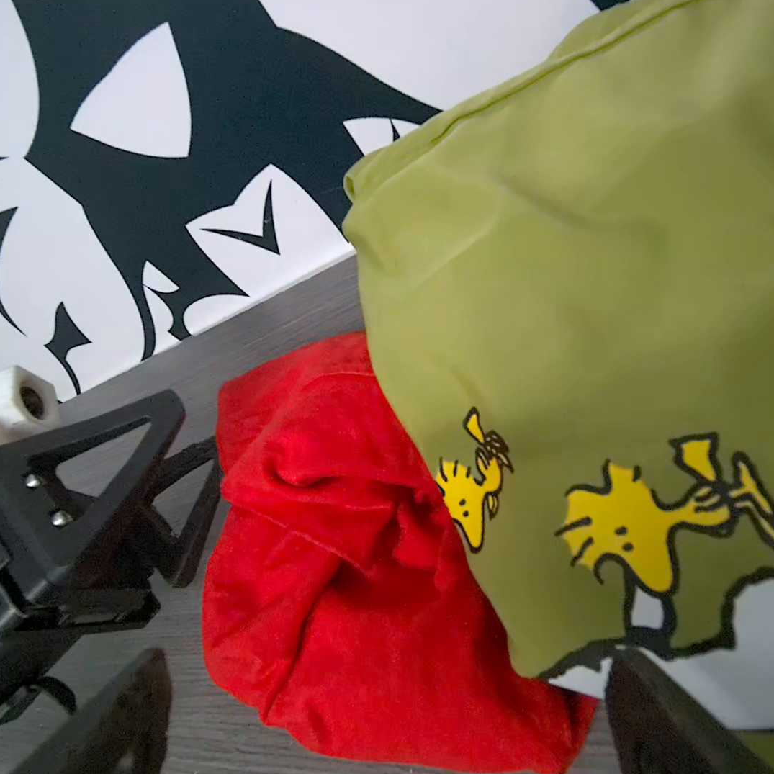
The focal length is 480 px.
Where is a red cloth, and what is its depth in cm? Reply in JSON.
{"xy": [353, 634], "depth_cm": 17.1}
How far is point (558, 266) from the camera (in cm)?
16.7
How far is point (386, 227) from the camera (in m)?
0.25
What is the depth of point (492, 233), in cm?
18.6
